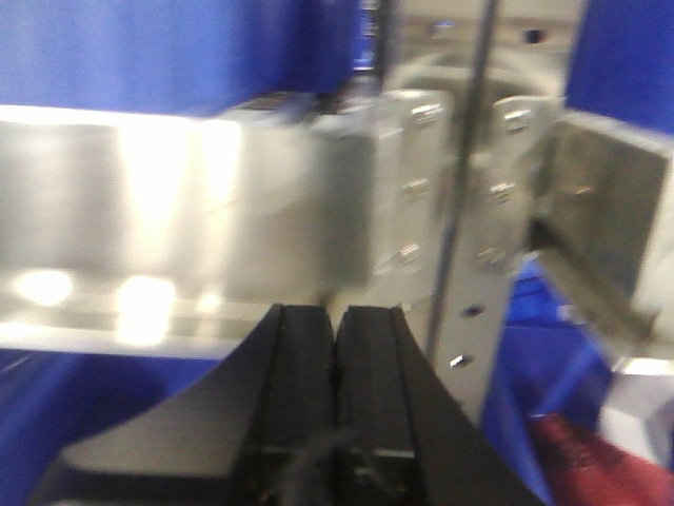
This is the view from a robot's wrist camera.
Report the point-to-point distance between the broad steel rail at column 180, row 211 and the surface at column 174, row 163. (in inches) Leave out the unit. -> 0.8
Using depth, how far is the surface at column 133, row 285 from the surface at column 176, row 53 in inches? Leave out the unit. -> 4.7
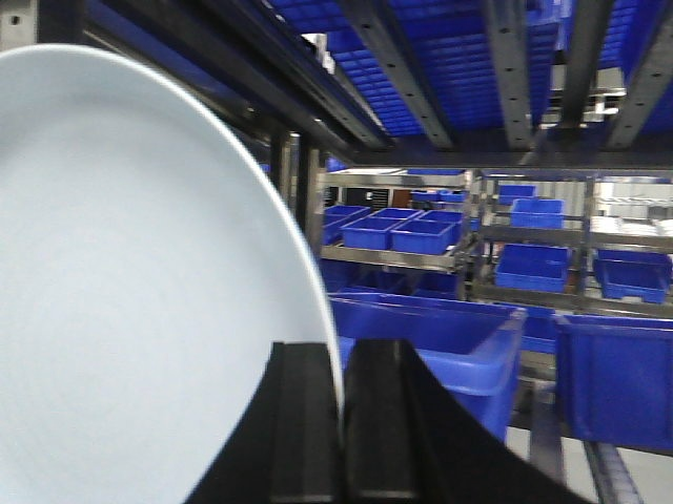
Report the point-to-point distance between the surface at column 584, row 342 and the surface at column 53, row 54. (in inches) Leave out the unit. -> 30.9
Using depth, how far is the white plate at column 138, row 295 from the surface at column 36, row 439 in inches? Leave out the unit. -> 2.4
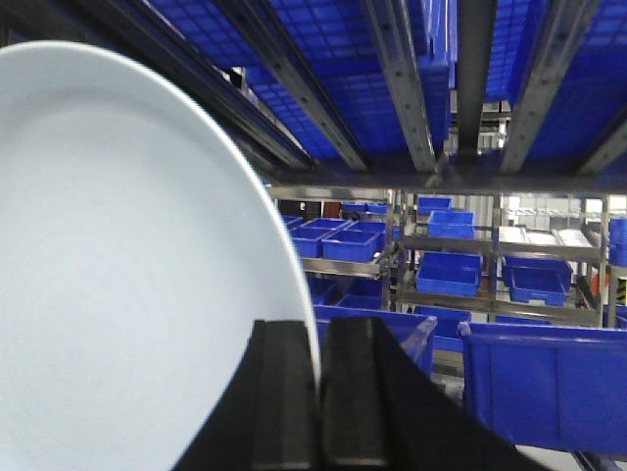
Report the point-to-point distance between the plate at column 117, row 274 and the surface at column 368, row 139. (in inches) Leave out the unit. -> 34.5
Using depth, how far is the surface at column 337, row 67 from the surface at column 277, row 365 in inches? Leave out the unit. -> 25.1
